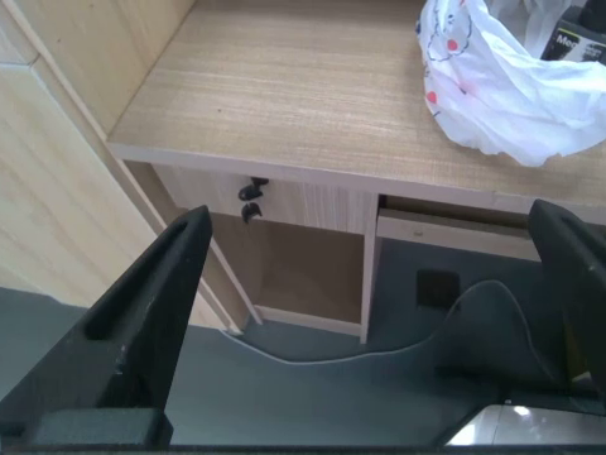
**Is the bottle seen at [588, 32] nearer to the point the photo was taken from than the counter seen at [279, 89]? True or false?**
True.

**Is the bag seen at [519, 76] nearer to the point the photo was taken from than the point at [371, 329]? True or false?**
True.

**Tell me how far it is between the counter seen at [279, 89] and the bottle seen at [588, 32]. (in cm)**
31.8 centimetres.

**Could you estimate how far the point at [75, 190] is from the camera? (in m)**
0.542 metres.

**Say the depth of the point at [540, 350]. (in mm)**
940 millimetres.

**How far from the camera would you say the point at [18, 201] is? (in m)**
0.600 metres.

